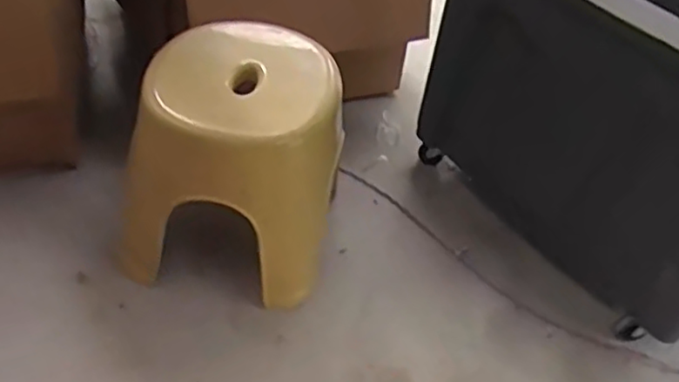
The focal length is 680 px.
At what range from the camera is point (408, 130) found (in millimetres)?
1248

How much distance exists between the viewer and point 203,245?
0.904 metres

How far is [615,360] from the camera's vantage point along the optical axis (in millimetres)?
961

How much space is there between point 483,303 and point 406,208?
219mm

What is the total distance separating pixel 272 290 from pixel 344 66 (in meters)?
0.528

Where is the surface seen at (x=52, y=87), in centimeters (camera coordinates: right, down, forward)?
(-43.1, -15.5, 101.6)

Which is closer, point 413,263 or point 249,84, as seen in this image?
point 249,84

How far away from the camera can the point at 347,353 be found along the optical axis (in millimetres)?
913

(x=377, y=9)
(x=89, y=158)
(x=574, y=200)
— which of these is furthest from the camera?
(x=377, y=9)

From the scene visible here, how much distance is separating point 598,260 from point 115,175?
0.781m

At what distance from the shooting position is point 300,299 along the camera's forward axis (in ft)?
3.121

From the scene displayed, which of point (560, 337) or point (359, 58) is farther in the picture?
point (359, 58)

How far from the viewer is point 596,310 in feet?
3.295

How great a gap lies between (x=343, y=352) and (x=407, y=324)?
11.1 cm

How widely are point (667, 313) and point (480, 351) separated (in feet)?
0.826

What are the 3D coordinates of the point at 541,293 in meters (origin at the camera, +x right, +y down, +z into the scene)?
(0.312, 0.158, 1.040)

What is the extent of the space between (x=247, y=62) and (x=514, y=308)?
53.5 cm

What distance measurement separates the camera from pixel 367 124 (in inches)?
52.18

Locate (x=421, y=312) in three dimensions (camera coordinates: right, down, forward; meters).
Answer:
(0.121, 0.179, 0.993)

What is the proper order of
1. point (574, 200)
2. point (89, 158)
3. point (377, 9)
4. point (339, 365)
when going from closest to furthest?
point (339, 365) < point (574, 200) < point (89, 158) < point (377, 9)

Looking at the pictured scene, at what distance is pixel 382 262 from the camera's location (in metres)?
1.061

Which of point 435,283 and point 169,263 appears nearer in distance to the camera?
point 169,263

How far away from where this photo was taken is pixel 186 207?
2.808ft
